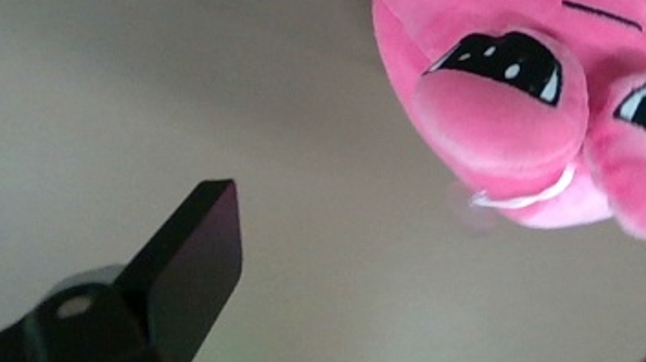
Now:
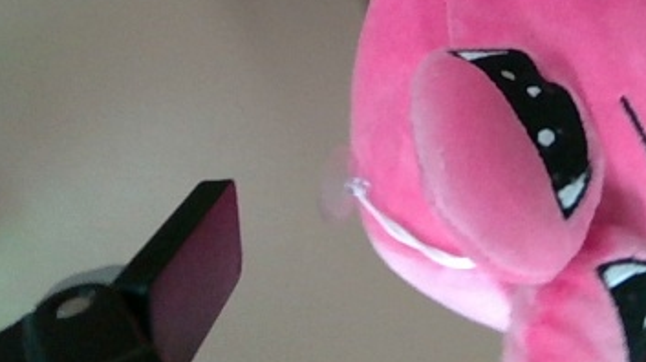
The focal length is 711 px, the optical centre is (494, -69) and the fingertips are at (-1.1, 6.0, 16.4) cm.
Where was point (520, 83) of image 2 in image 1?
[476, 54]
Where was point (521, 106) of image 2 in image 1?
[483, 67]
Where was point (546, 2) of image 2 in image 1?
out of view
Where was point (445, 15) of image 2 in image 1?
[422, 51]
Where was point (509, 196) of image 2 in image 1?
[501, 123]
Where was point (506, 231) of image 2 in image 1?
[516, 143]
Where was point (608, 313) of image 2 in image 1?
[639, 133]
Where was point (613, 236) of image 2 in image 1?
[613, 89]
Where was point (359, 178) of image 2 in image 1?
[476, 193]
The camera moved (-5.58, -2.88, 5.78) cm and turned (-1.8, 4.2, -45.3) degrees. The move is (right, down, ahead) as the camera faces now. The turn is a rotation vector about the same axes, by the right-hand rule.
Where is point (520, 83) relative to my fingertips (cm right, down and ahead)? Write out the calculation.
In image 1: (476, 54)
Lens distortion: small
With the camera's turn undone = (476, 54) rotated by (1.8, -4.2, 45.3) degrees = (355, -35)
Parallax in x = 355 - 520 = -165 px
Pixels from centre = 355 - 494 = -139 px
Depth = (focal length * move right - pixels from centre * move ahead) / parallax = (711 * (-5.58) - (-139) * 5.78) / (-165) = (-3967.38 - (-803.42)) / (-165) = -3163.96 / (-165) = 19.2 cm
Right of the camera = (x - centre x) * depth / focal length = (520 - 494) * 19.2 / 711 = 0.7 cm
Down from the camera = (y - centre y) * depth / focal length = (83 - (-69)) * 19.2 / 711 = 4.1 cm
Offset = (right, down, depth) - fingertips = (0.7, 4.1, 19.2) - (-1.1, 6.0, 16.4) = (1.8, -1.9, 2.8) cm
Would the fingertips close on that exact spot? no
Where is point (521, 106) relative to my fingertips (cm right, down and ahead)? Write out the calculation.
In image 1: (483, 67)
Lens distortion: small
With the camera's turn undone = (483, 67) rotated by (1.8, -4.2, 45.3) degrees = (351, -21)
Parallax in x = 351 - 521 = -170 px
Pixels from centre = 351 - 494 = -143 px
Depth = (focal length * move right - pixels from centre * move ahead) / parallax = (711 * (-5.58) - (-143) * 5.78) / (-170) = (-3967.38 - (-826.54)) / (-170) = -3140.84 / (-170) = 18.5 cm
Right of the camera = (x - centre x) * depth / focal length = (521 - 494) * 18.5 / 711 = 0.7 cm
Down from the camera = (y - centre y) * depth / focal length = (106 - (-69)) * 18.5 / 711 = 4.6 cm
Offset = (right, down, depth) - fingertips = (0.7, 4.6, 18.5) - (-1.1, 6.0, 16.4) = (1.8, -1.4, 2.1) cm
Would the fingertips close on that exact spot? no
